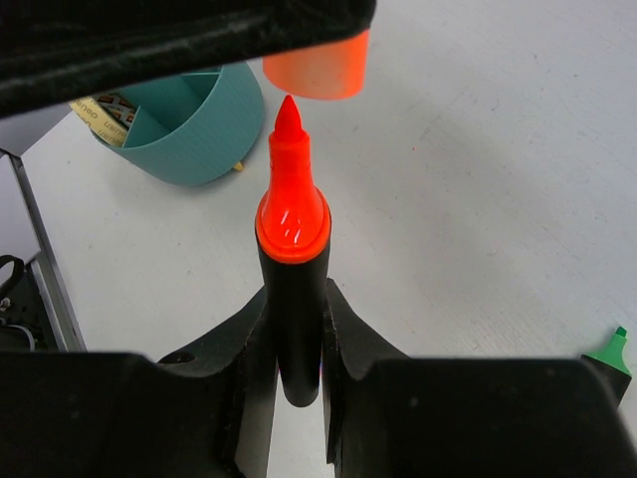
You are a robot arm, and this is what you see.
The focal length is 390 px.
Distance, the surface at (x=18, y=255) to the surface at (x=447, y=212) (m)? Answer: 0.489
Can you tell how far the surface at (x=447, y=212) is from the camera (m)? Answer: 0.316
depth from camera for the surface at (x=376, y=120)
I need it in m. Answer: 0.364
